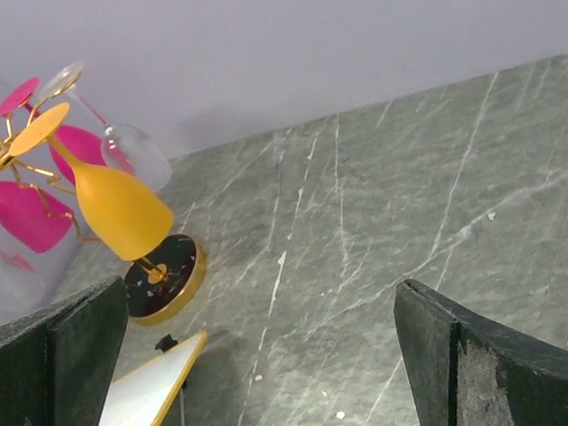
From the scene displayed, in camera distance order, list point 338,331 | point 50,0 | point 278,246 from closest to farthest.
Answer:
point 338,331 → point 278,246 → point 50,0

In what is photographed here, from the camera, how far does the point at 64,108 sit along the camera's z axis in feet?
1.453

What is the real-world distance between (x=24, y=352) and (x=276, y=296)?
0.494 m

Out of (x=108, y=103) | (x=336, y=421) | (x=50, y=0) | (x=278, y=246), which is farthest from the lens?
(x=108, y=103)

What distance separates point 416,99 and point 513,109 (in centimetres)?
14.4

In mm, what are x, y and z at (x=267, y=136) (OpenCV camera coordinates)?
(-30, -136, 817)

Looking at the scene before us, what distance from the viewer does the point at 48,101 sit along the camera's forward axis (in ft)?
1.974

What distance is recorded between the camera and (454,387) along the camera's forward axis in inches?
4.01

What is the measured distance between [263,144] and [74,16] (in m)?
0.363

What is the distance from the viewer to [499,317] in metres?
0.420

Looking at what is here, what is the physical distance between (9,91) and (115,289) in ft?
2.990

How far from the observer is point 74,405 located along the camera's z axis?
10.5 cm

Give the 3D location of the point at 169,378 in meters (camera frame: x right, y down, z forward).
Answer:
(-0.117, 0.169, 0.452)

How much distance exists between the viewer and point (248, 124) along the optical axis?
2.714ft

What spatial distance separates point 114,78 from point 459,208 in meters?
0.626

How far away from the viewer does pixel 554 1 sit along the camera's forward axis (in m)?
0.550

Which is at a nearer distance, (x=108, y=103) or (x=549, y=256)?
(x=549, y=256)

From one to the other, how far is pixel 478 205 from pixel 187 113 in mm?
544

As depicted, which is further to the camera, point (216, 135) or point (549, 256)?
point (216, 135)

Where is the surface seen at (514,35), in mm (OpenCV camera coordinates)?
(298, -229, 593)

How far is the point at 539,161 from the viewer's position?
0.509m

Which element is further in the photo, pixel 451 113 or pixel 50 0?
pixel 50 0

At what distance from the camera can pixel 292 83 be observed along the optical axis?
2.411 feet
